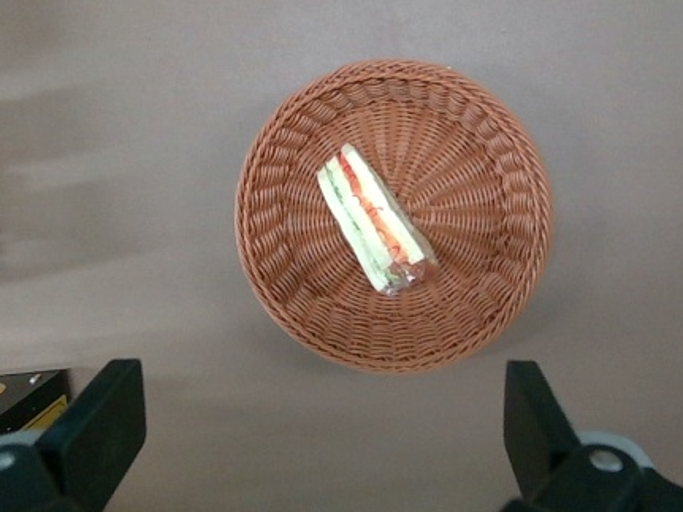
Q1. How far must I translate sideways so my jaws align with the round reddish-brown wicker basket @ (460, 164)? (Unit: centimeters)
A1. 9.7 centimeters to the right.

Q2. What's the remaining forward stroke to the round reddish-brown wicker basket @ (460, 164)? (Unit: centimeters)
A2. 43.6 centimeters.

